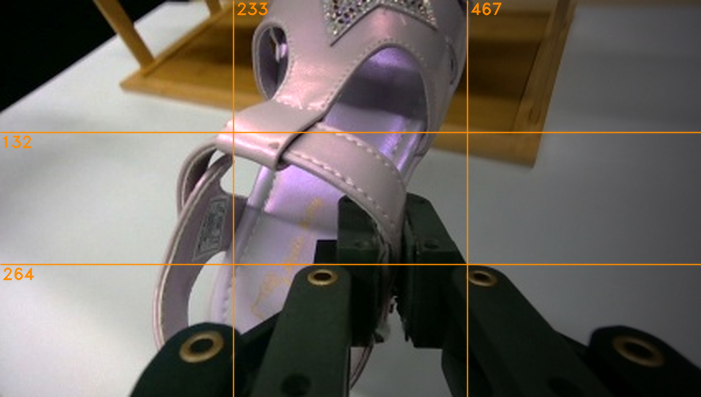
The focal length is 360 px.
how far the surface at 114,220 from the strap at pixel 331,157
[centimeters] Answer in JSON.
{"answer_cm": 28.2}

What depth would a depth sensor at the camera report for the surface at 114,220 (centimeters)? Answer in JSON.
{"answer_cm": 29.3}

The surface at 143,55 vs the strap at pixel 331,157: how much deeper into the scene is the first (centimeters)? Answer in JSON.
{"answer_cm": 35.7}

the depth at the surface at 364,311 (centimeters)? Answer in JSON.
{"answer_cm": 7.8}

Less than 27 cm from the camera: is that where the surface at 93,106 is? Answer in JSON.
{"answer": false}

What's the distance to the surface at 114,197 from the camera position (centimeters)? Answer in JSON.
{"answer_cm": 31.2}

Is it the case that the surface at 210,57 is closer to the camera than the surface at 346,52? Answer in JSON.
{"answer": false}

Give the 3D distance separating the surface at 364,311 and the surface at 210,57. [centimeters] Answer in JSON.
{"answer_cm": 44.7}

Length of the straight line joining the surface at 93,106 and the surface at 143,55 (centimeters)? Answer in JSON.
{"answer_cm": 8.6}

